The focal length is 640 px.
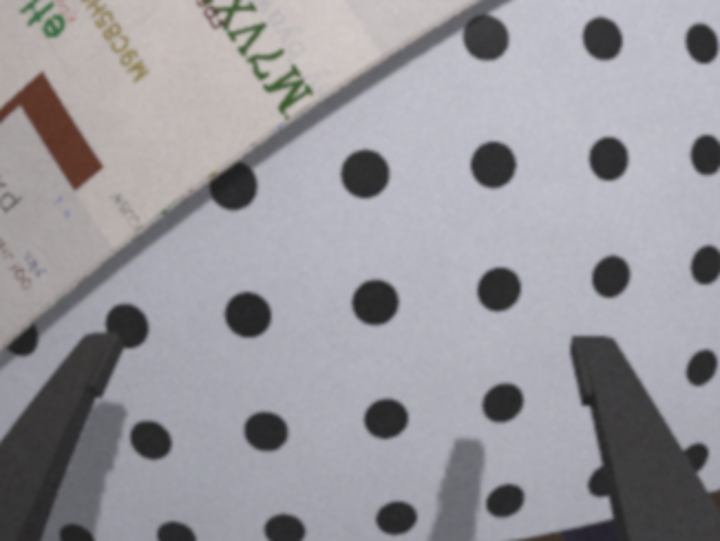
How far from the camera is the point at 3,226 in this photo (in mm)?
173

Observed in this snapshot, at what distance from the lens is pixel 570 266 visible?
20.0 cm

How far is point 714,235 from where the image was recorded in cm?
20.2

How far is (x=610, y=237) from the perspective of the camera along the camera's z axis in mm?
200

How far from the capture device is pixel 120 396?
0.199 meters

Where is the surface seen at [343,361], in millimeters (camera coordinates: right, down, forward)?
(-5, 29, 201)

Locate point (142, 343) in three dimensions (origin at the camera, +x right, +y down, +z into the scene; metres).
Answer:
(-0.070, 0.023, 0.196)

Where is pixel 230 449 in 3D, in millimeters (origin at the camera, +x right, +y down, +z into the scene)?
(-44, 60, 205)

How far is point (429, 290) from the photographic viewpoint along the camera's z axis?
7.82 inches

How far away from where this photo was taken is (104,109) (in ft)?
0.554

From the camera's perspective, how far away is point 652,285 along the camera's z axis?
0.670ft

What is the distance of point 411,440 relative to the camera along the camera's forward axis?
20.9 cm
